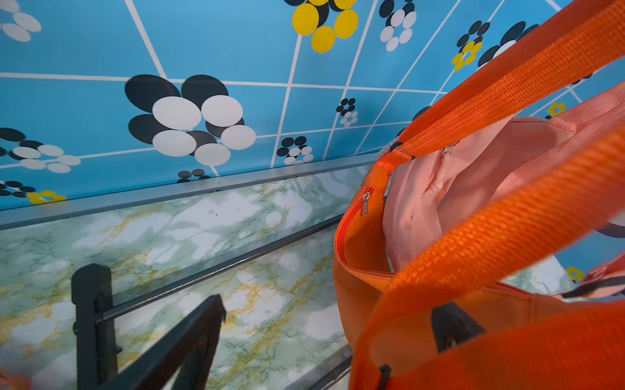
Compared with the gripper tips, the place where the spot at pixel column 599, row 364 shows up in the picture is lower.
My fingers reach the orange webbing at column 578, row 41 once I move 0.12 m to the right, 0.10 m up and 0.06 m forward.
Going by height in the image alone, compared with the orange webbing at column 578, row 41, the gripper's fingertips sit lower.
